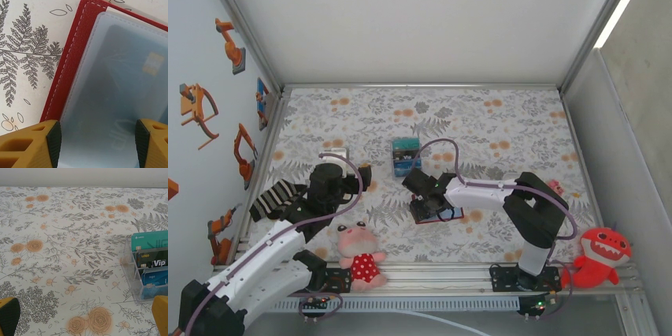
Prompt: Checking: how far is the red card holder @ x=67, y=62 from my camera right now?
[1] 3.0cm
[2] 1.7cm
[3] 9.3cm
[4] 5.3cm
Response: [3]

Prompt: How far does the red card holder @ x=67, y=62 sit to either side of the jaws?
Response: Left by 1.7cm

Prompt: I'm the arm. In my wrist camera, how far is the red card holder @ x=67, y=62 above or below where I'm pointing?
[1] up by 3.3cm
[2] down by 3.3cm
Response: [1]

